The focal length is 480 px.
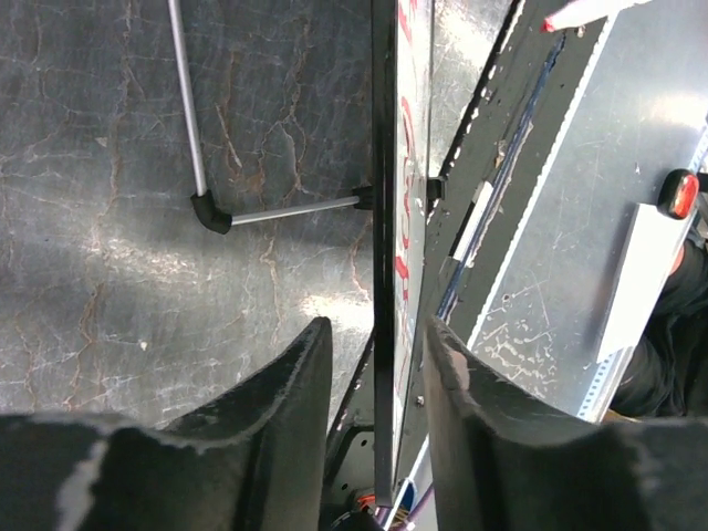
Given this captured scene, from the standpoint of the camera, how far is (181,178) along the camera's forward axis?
0.246 m

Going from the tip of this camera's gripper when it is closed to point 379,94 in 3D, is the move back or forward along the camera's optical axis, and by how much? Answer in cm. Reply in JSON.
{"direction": "back", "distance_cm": 4.5}

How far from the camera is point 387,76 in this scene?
0.103 m

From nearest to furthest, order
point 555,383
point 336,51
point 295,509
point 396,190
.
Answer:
1. point 295,509
2. point 396,190
3. point 336,51
4. point 555,383

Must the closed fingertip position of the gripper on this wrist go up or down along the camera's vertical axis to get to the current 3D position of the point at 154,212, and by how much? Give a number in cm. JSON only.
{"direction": "up", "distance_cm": 4.5}

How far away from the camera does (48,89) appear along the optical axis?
0.667ft

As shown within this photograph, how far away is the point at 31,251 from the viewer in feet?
0.715

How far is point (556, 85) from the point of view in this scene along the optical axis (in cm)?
40.7

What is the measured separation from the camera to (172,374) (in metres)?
0.276

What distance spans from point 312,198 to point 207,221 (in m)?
0.066

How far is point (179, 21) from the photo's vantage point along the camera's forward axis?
0.223m

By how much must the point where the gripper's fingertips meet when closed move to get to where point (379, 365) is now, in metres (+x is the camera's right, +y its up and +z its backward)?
(0.000, -0.008, 0.018)

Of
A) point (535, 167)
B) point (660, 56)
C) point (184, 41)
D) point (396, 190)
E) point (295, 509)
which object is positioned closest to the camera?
point (295, 509)

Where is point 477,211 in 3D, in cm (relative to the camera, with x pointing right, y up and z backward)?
(10.4, 4.5, -39.5)

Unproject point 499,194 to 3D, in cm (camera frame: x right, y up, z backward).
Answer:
(12.5, 6.1, -40.4)

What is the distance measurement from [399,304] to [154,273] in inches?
6.48

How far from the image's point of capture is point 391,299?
0.406 feet

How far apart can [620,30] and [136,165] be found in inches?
17.78

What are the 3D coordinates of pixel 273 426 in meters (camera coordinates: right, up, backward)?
(-0.012, -0.024, -0.071)

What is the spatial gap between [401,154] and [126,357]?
0.680ft

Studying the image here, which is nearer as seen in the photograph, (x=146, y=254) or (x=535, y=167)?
(x=146, y=254)

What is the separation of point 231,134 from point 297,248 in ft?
0.261

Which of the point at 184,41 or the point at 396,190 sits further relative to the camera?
the point at 184,41

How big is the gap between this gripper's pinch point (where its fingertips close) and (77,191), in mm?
158

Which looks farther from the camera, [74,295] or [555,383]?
[555,383]

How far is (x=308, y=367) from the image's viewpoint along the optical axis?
10.1 cm

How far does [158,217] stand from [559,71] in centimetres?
34.9
